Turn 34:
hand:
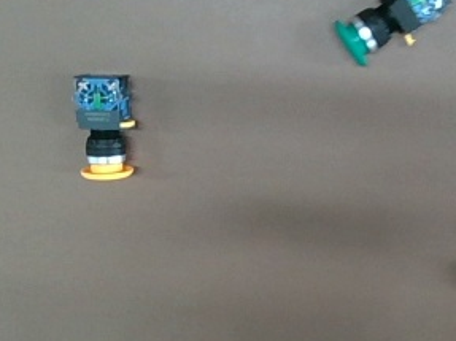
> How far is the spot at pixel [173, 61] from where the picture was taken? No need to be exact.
479 mm
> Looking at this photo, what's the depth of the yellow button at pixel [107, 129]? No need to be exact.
470 mm
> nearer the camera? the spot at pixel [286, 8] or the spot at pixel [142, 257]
the spot at pixel [286, 8]
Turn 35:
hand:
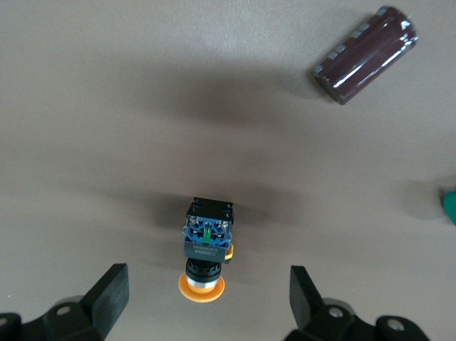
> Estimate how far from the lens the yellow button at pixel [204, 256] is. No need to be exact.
211 mm
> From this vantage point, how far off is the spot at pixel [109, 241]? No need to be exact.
247 mm
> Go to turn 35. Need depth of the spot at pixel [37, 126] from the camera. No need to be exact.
209 mm
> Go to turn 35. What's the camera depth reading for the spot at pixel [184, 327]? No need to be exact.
283 mm
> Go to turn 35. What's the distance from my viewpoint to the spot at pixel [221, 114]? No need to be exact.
198 mm
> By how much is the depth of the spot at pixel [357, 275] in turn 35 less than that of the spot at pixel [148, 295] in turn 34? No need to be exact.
290 mm
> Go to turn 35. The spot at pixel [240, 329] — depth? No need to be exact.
281 mm
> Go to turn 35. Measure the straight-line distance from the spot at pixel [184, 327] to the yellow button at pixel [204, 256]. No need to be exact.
123 mm
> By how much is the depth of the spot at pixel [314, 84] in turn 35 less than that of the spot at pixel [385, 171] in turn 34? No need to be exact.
291 mm
